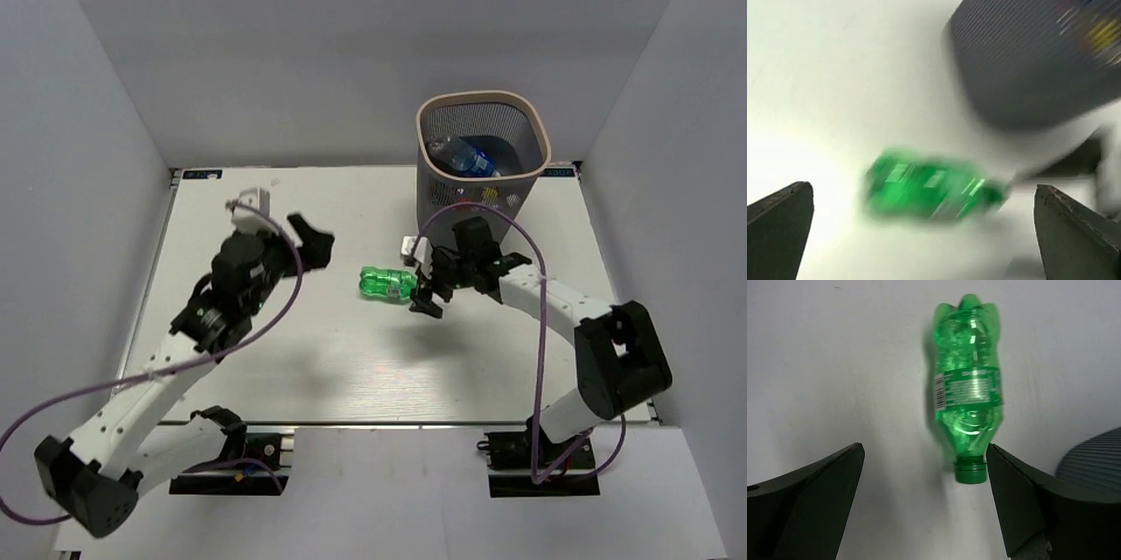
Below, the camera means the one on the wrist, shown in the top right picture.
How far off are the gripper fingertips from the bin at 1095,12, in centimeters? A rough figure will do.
The bin at 1095,12 is 28 cm away.
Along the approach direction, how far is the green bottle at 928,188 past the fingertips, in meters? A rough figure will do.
0.14 m or so.
